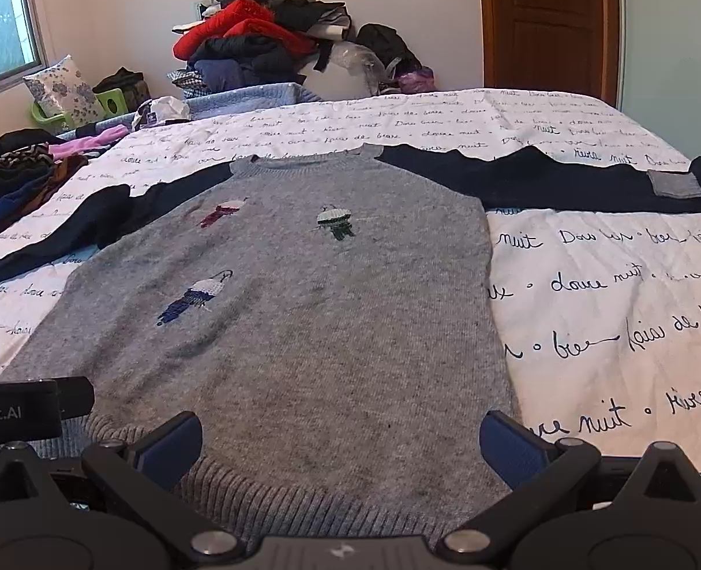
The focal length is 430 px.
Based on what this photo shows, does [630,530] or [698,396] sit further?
[698,396]

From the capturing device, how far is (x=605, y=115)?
2.176 feet

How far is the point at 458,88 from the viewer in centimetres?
241.8

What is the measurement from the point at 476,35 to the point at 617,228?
2405 mm

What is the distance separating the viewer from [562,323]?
265 millimetres

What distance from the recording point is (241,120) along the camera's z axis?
0.864 meters

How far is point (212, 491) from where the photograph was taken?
0.588 feet

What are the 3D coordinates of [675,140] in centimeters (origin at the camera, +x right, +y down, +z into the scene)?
(95.9, -44.5, 95.7)

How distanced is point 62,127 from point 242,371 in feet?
8.279

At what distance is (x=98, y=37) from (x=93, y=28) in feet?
0.297

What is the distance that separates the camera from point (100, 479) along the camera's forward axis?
0.066m

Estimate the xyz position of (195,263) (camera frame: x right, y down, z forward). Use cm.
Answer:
(-14.5, -2.2, 38.9)

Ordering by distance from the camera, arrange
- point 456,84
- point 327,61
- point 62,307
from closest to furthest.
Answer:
1. point 62,307
2. point 327,61
3. point 456,84

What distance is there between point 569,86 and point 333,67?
1.440m

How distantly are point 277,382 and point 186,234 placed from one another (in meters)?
0.257

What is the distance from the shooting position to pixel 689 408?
0.192 meters

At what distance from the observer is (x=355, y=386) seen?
24.5 cm

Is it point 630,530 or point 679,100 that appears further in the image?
point 679,100

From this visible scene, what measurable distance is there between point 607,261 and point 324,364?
0.246 m

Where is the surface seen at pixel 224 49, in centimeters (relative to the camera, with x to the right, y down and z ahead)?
(-58.9, -112.5, 177.6)

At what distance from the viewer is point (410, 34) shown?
2.260 m

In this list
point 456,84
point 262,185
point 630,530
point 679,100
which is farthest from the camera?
point 456,84

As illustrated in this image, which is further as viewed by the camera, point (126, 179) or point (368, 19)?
point (368, 19)
